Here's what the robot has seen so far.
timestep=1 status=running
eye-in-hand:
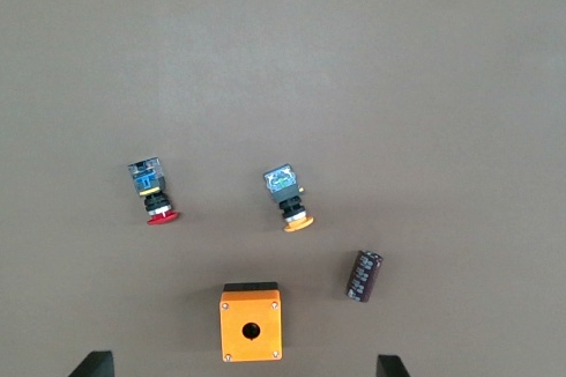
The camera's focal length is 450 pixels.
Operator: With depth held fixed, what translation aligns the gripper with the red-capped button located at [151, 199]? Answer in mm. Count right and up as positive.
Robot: (-139, 20)
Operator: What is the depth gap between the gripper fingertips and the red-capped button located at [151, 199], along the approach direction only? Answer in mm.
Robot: 382
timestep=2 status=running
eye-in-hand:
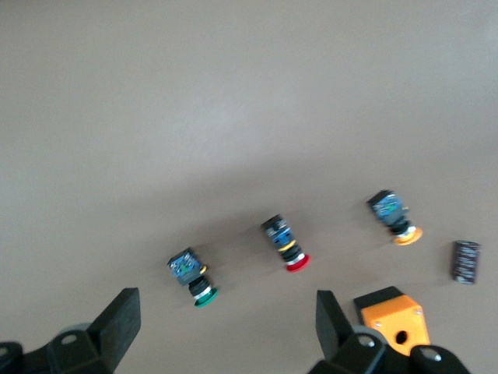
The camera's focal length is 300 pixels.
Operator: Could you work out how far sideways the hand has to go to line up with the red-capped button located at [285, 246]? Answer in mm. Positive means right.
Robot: 60
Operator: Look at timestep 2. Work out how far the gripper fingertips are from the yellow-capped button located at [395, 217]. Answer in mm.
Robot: 349
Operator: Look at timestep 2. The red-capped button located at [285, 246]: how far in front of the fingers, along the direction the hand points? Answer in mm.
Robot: 247
